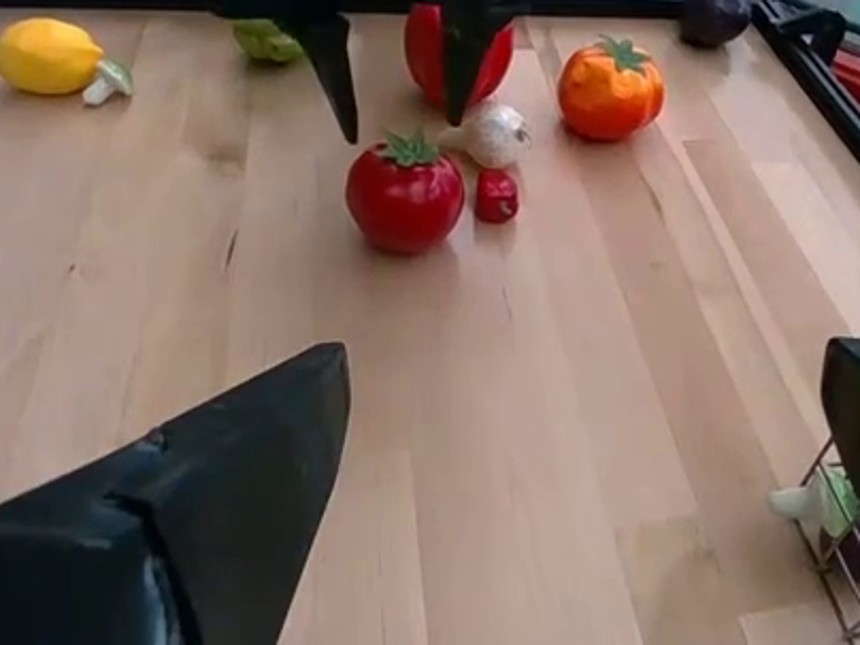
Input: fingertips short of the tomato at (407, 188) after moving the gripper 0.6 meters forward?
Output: no
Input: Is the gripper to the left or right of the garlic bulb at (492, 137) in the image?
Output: right
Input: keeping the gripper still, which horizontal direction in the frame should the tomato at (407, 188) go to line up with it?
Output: right
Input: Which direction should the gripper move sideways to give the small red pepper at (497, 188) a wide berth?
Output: right
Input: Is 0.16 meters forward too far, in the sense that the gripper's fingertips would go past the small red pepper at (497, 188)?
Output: no
